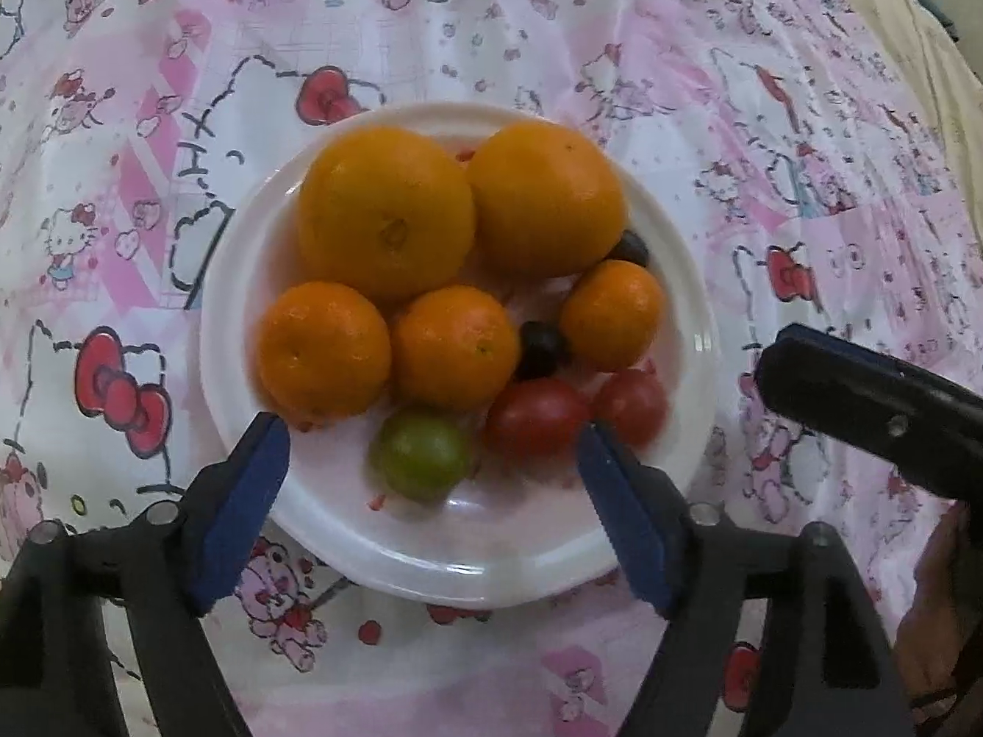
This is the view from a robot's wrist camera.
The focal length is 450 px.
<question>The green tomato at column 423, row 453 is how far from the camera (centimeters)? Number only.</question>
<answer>13.7</answer>
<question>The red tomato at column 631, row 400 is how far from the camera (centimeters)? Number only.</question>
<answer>14.9</answer>
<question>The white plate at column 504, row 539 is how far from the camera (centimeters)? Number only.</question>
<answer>13.9</answer>
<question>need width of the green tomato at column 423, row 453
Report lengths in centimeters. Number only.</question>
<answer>3.1</answer>
